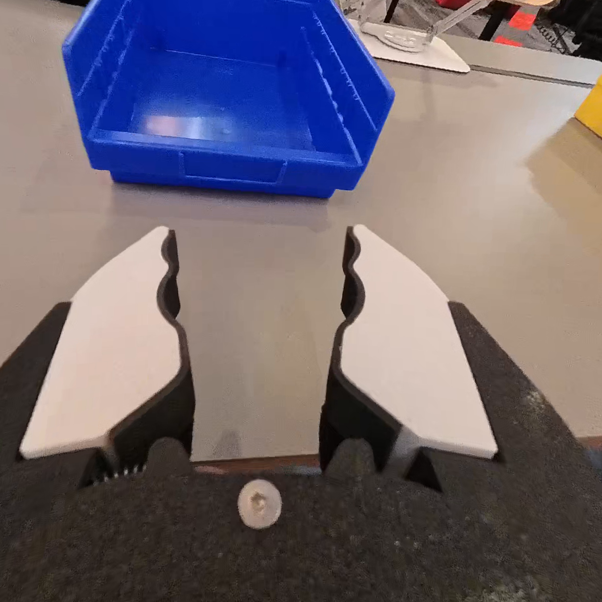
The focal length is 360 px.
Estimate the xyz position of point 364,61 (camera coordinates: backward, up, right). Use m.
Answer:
(-0.269, 0.193, 0.050)

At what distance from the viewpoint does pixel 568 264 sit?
34.8 cm

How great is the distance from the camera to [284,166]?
0.841 feet

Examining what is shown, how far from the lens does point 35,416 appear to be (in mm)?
62

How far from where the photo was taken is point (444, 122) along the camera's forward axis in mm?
462

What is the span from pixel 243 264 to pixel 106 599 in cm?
22.1

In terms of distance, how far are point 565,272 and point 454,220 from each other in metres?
0.10

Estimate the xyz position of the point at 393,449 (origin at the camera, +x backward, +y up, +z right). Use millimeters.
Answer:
(-70, -26, 16)

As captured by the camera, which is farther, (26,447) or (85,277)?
(85,277)

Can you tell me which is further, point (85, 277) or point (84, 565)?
point (85, 277)

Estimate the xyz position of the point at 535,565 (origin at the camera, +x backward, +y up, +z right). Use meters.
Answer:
(-0.055, -0.033, 0.030)

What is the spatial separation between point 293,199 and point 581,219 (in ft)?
1.02

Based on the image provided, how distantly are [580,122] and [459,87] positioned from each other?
19.2cm

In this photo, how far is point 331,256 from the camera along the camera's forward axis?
0.919ft

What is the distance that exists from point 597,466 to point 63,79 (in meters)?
0.64

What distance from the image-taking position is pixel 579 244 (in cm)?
37.1

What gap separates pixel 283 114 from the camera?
0.38 meters

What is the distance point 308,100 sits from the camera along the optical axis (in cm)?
37.8

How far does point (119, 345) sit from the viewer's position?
0.08m

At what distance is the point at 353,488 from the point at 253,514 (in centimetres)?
1.5
